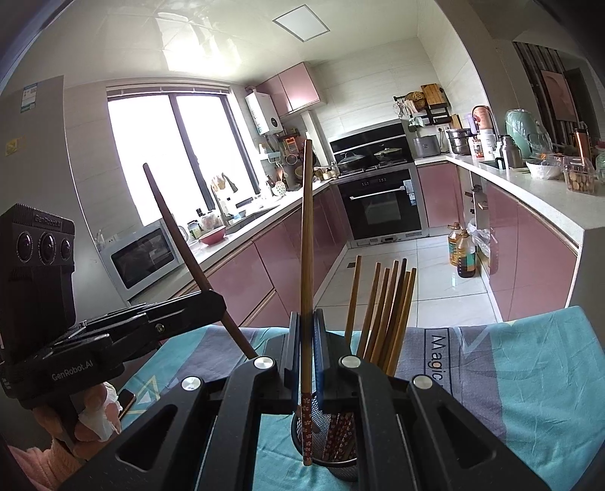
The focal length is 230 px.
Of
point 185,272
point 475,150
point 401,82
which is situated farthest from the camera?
point 401,82

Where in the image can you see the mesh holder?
(333, 459)

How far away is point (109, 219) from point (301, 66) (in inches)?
99.97

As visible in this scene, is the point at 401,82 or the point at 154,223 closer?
the point at 154,223

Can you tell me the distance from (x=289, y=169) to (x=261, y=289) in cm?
187.5

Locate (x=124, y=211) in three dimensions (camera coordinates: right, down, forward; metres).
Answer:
(-1.044, -0.298, 1.060)

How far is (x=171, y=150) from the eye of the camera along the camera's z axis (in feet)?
4.952

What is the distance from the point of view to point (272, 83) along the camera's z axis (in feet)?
7.314

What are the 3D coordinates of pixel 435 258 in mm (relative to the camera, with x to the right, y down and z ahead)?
(1161, -23, 1783)

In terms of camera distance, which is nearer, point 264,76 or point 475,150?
point 475,150

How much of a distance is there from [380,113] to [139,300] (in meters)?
2.852

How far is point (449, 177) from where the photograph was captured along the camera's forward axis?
176.1cm

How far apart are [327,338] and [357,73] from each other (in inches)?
120.86

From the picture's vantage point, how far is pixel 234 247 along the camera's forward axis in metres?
1.118

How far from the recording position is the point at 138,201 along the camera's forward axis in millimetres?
1256

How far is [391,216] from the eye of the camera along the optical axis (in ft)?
7.296

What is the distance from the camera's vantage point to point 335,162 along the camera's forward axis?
2.558 metres

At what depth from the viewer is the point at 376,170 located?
2.075m
